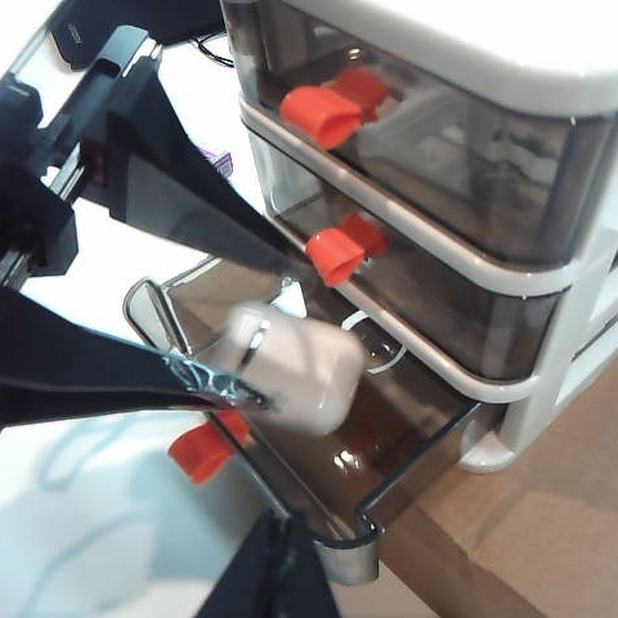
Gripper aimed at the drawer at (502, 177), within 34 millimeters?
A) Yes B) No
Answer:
B
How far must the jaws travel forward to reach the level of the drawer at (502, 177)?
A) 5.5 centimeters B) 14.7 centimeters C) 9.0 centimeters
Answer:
A
